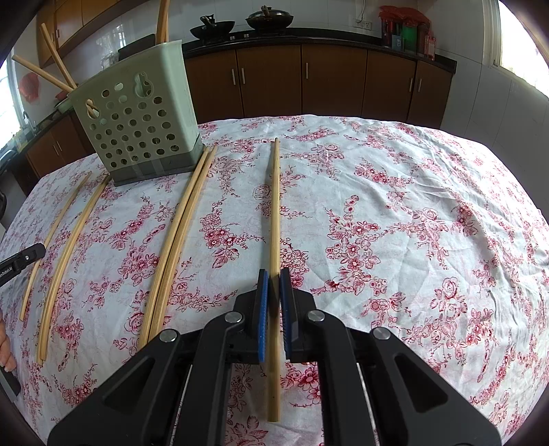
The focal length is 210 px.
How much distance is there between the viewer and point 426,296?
110 mm

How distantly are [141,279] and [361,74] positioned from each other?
1457 millimetres

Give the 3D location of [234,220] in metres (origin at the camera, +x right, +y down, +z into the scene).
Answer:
(-0.032, -0.002, 0.167)

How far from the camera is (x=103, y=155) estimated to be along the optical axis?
7.16 inches

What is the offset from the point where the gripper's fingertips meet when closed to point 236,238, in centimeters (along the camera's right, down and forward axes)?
(-2.9, -2.5, 2.5)

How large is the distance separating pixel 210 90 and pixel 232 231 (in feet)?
4.282

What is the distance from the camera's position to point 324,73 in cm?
102.6

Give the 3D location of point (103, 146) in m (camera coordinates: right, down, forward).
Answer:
(-0.197, -0.088, 0.173)

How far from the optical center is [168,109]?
16.1 cm

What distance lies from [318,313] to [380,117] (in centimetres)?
156.5

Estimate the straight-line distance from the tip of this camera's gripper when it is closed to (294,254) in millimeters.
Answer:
24

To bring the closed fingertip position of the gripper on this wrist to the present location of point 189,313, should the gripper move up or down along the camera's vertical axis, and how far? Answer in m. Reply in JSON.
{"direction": "down", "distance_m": 0.021}

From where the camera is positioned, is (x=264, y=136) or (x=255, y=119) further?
(x=255, y=119)

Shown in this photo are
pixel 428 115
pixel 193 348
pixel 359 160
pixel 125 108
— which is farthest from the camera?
pixel 428 115

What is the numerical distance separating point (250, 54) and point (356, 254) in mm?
1289

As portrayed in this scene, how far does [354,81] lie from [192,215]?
1372 mm

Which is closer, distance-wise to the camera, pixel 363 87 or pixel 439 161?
pixel 439 161

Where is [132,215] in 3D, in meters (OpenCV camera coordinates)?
(-0.141, -0.007, 0.178)

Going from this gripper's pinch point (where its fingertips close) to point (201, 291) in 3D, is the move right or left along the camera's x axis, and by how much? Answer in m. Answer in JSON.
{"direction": "left", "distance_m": 0.048}

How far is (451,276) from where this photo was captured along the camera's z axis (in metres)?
0.116

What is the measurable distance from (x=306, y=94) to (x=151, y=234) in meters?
1.314

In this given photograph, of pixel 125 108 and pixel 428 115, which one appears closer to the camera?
pixel 125 108

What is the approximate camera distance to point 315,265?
13.6cm

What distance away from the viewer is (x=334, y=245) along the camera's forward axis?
14.5cm

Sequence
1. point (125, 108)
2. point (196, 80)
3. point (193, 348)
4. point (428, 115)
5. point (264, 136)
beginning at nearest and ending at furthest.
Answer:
point (193, 348)
point (125, 108)
point (264, 136)
point (196, 80)
point (428, 115)

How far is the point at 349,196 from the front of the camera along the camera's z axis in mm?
179

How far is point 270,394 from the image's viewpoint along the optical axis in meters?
0.085
